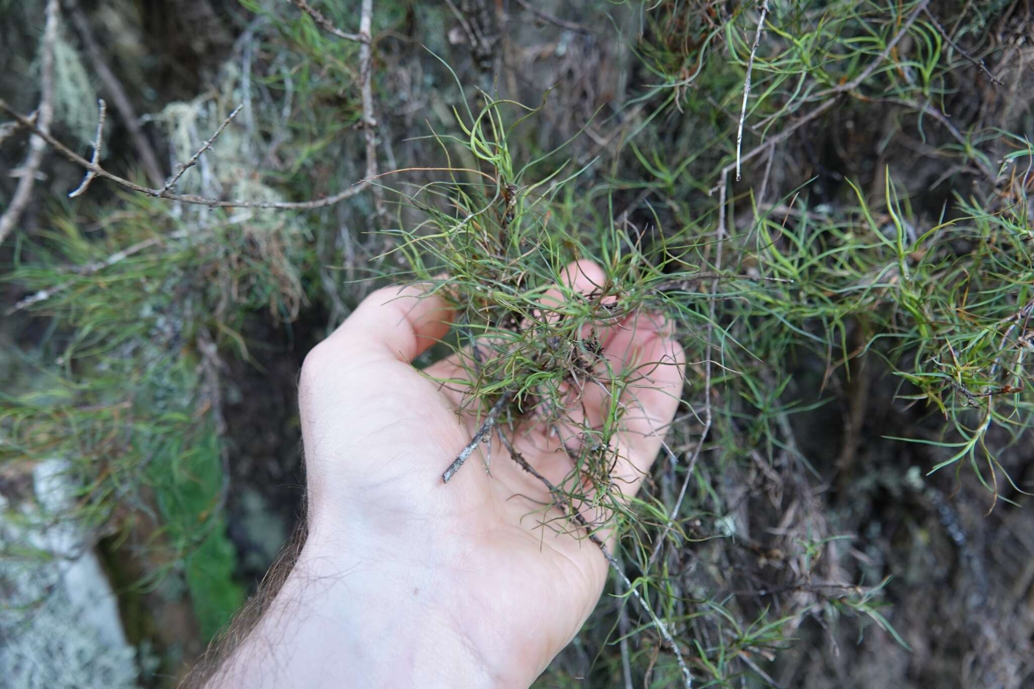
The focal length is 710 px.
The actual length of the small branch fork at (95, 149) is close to 0.04 meters.
